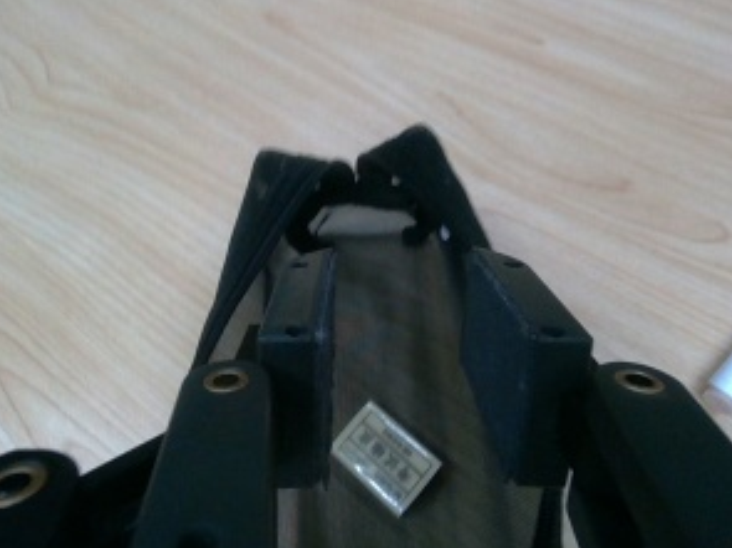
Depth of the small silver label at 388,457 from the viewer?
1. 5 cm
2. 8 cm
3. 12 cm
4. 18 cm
4. 18 cm
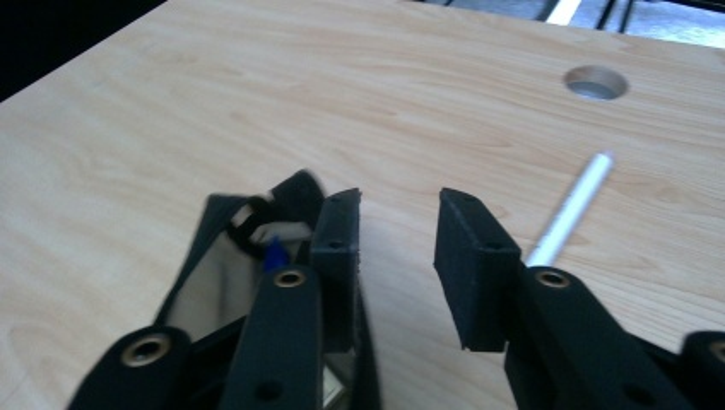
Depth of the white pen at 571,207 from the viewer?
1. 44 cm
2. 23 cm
2. 23 cm
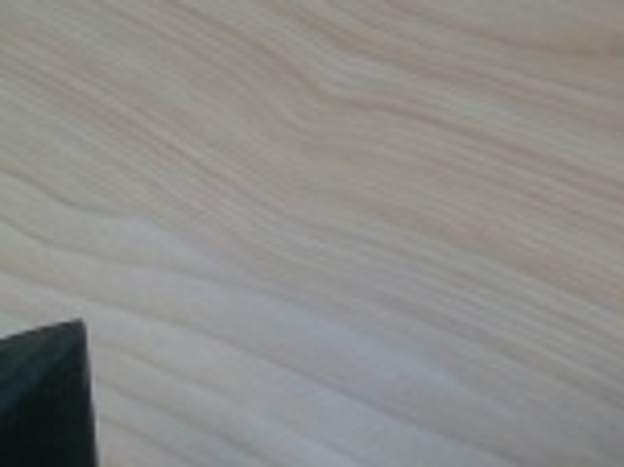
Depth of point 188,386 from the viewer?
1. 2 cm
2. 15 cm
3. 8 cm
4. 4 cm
2. 15 cm
